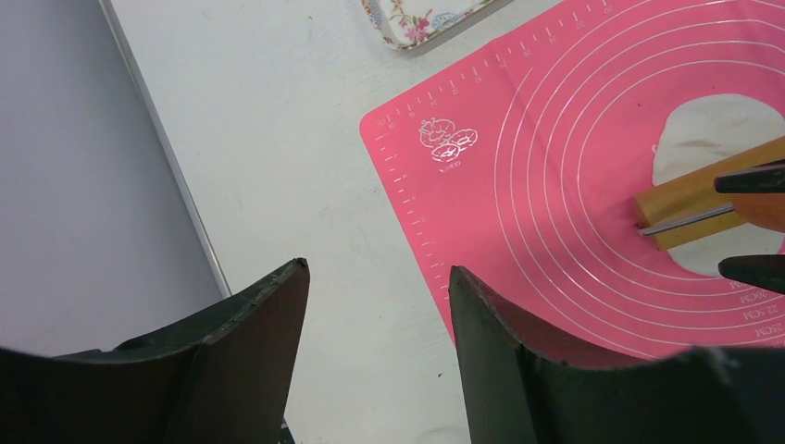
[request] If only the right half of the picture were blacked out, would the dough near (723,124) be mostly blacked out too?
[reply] yes
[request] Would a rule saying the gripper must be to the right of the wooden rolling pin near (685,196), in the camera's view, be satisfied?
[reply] no
